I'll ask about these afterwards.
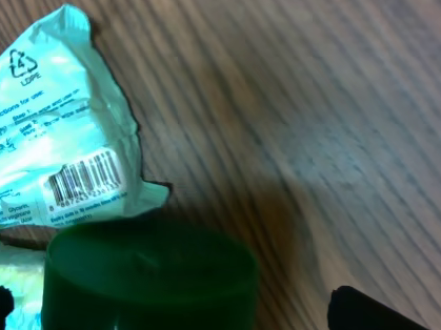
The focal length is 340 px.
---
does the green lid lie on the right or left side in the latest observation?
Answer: Left
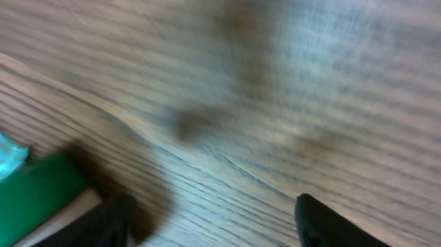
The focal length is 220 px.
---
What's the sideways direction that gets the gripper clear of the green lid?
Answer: Right
